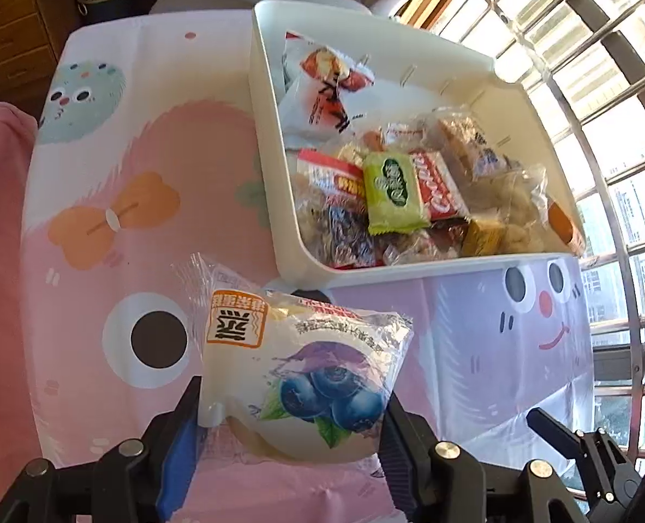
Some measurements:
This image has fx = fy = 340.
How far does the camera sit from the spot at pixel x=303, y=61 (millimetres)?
242 mm
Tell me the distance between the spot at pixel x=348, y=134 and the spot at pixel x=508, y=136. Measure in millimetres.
228 mm
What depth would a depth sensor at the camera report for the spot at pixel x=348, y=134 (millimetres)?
270 mm
